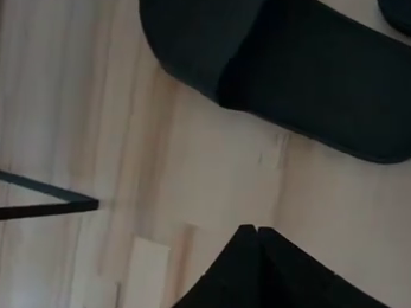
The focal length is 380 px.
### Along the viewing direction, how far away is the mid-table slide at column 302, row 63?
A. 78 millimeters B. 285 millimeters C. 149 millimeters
B.

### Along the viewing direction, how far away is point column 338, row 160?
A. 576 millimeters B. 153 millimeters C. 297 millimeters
C.

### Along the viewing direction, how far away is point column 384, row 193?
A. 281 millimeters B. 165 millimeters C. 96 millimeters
A.

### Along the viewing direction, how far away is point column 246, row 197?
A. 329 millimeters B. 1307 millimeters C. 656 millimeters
A.

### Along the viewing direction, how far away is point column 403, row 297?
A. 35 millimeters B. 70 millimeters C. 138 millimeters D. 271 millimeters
D.

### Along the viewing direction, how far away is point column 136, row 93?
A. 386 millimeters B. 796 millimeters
A.

